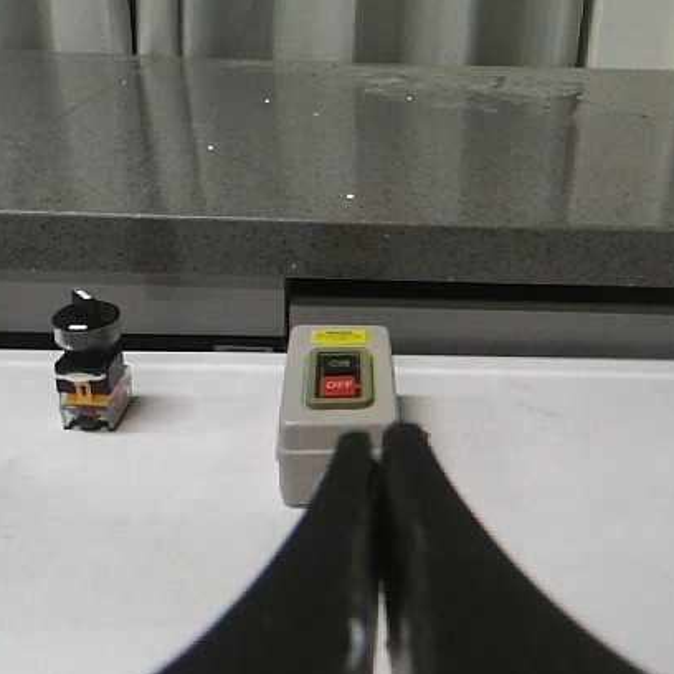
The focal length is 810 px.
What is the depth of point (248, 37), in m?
1.117
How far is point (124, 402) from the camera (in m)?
0.464
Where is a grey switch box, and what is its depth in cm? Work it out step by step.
Location: (339, 387)
Opposite edges: (280, 416), (397, 416)
Apparent size = 397 - 280 = 117 px
Physical size ~ 5.6 cm
Distance = focal length * physical size / apparent size = 810 * 5.6 / 117 = 38.8 cm
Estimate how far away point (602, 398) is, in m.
0.498
